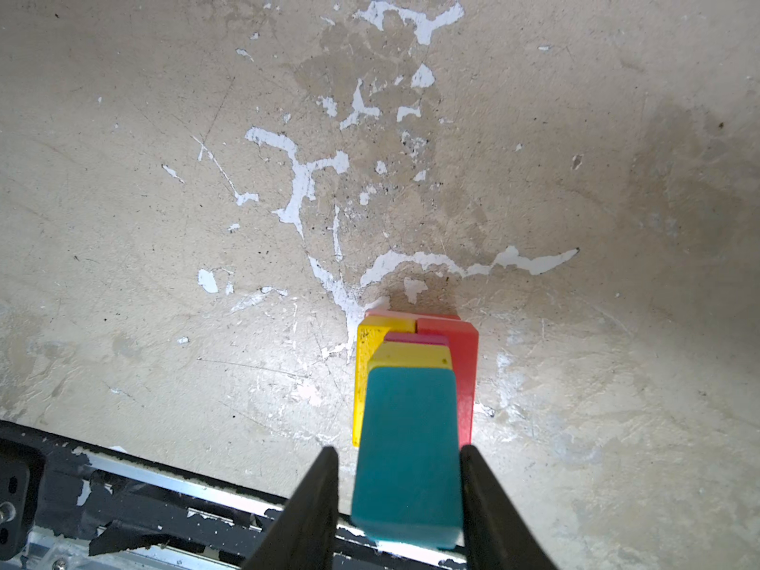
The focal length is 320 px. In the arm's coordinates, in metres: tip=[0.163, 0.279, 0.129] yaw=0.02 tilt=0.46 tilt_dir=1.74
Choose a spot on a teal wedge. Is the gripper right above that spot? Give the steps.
Teal wedge: at (407, 454)
Going straight down, the gripper lands at: (393, 467)
Error right in the image ≈ 0.004 m
Error up in the image ≈ 0.006 m
Image right, in the arm's axes = (cos(yaw), sin(yaw)) = (cos(0.02), sin(0.02)) = (1.000, 0.020)
Image up, in the arm's axes = (-sin(yaw), cos(yaw)) = (-0.020, 1.000)
Move = error right · image right + error up · image up = 0.004 · (1.000, 0.020) + 0.006 · (-0.020, 1.000) = (0.004, 0.006) m
New position = tip + move = (0.163, 0.279) + (0.004, 0.006) = (0.167, 0.285) m
Distance to move = √(0.004² + 0.006²) = 0.007 m
Lined up (within 0.02 m)? 0.007 < 0.02, so yes
